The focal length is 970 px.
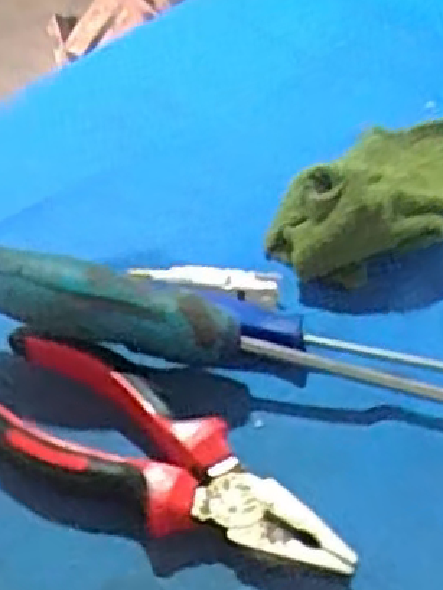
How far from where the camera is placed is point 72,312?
37.8 centimetres

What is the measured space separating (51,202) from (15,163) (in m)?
0.030

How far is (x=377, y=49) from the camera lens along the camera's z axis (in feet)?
1.817

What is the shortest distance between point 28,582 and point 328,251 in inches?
7.15

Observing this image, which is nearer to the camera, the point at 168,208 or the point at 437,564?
the point at 437,564

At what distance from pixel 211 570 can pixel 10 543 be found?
0.074m

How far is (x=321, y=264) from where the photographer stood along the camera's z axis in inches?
16.84

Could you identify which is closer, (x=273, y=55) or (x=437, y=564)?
(x=437, y=564)

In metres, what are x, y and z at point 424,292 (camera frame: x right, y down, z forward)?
(0.091, -0.001, 0.429)

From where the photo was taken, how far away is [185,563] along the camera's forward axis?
13.52 inches

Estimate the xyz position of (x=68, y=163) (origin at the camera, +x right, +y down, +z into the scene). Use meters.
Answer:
(-0.075, -0.065, 0.473)

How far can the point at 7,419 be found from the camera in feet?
1.195

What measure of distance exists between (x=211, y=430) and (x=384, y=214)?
122 millimetres

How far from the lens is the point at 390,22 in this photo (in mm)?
570

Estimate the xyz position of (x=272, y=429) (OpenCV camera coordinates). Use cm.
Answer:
(2.0, 5.2, 38.1)

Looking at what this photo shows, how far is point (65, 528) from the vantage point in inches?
14.02

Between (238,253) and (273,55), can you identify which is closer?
(238,253)

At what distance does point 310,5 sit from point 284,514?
350mm

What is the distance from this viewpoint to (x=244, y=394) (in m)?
0.390

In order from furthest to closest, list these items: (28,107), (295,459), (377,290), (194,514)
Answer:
1. (28,107)
2. (377,290)
3. (295,459)
4. (194,514)

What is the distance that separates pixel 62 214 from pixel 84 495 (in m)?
0.152

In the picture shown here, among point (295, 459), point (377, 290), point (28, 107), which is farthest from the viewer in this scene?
point (28, 107)

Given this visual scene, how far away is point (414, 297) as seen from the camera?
42.7cm
